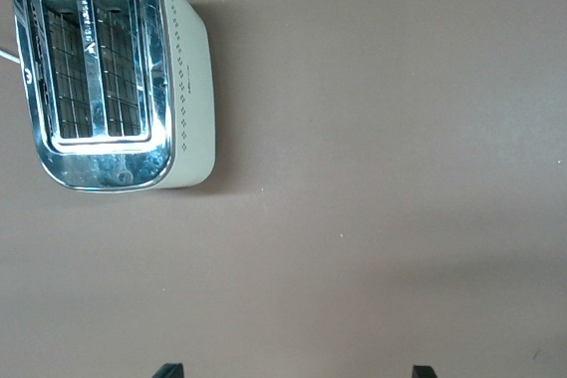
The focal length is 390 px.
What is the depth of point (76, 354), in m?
0.632
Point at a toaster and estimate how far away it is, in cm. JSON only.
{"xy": [118, 73], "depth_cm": 41.6}
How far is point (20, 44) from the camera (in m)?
0.390
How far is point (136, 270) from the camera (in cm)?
60.7
